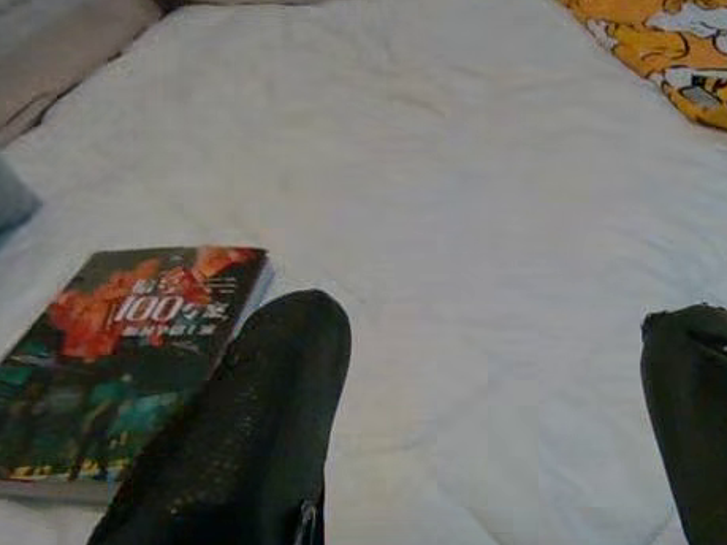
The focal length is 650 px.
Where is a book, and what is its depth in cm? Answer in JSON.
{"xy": [106, 349], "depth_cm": 40.3}
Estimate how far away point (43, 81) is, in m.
0.820
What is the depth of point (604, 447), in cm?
33.7
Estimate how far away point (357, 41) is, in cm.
93.2
